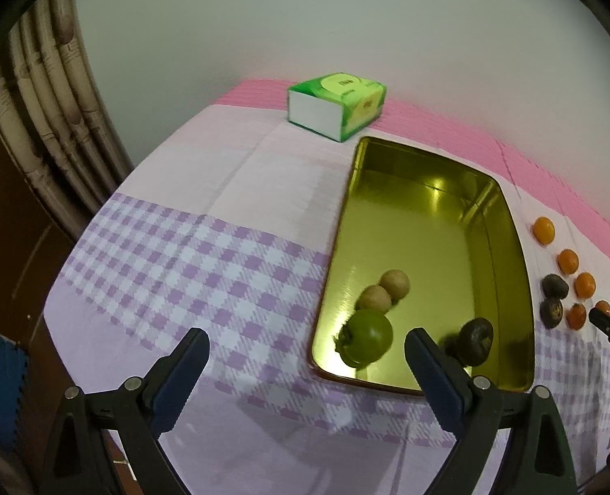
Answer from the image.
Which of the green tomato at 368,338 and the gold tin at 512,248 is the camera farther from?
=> The gold tin
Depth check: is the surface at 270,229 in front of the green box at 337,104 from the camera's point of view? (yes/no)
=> Yes
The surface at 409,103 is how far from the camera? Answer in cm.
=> 41.2 centimeters
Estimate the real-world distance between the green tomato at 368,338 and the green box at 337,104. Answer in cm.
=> 27.1 centimeters
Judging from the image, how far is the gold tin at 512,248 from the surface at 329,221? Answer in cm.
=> 18.8 centimeters
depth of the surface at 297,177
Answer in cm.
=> 27.4 centimeters
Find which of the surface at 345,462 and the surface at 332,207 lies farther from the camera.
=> The surface at 332,207
